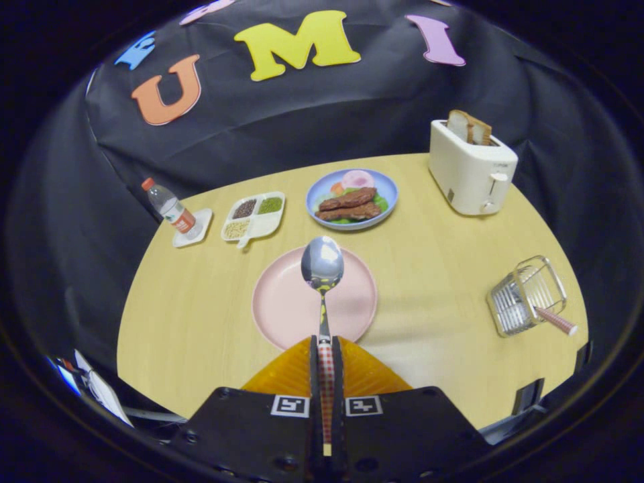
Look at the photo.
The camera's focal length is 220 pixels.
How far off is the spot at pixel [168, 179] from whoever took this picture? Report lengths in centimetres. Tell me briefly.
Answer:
Roughly 69.2cm from the viewpoint.
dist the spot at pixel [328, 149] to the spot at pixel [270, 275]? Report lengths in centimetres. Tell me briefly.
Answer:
Somewhere around 54.1cm.
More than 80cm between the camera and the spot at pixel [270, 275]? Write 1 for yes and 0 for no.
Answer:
0
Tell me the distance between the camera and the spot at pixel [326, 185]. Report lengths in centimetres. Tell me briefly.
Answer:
It's roughly 52.5cm from the lens.
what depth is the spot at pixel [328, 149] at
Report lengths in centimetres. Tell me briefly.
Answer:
About 67.9cm.
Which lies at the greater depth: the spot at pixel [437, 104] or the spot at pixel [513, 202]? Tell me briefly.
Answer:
the spot at pixel [437, 104]
